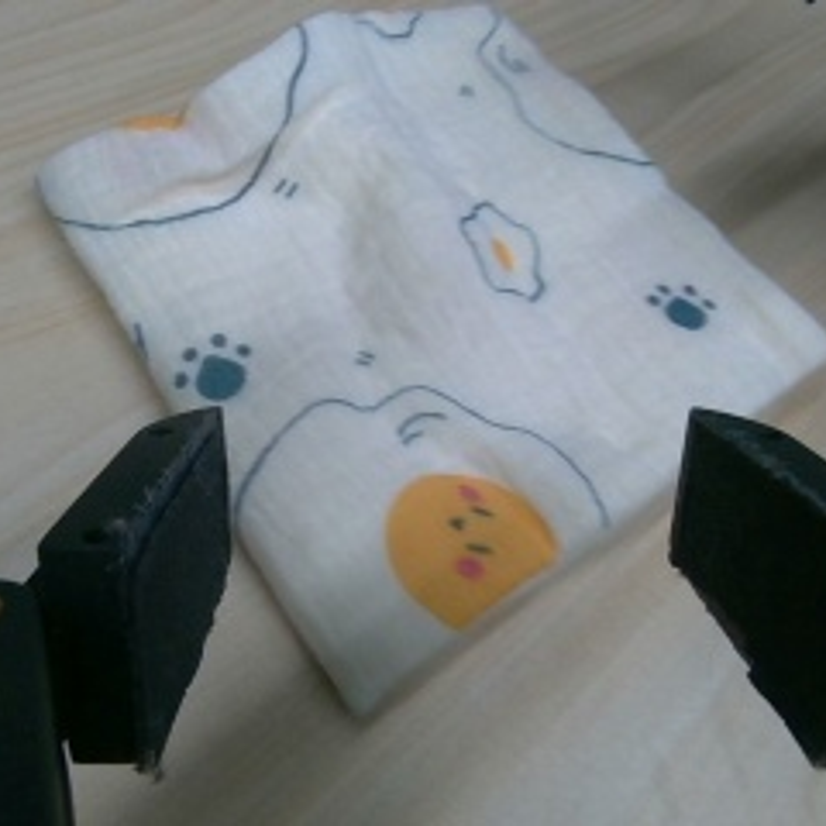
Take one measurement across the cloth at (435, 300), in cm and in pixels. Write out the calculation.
True span ≈ 14.1 cm
Edge pixels: (264, 53), (605, 545)
Span in pixels = √((605 − 264)² + (545 − 53)²) = 599 px
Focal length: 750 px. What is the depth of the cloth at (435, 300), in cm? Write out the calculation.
Distance = focal length × true span / span in pixels = 750 × 14.1 / 599 = 17.7 cm
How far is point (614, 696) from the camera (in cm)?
15.1
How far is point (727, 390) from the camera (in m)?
0.18
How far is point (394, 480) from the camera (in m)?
0.15
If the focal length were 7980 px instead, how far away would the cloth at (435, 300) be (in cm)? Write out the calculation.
Distance = focal length × true span / span in pixels = 7980 × 14.1 / 599 = 187.8 cm
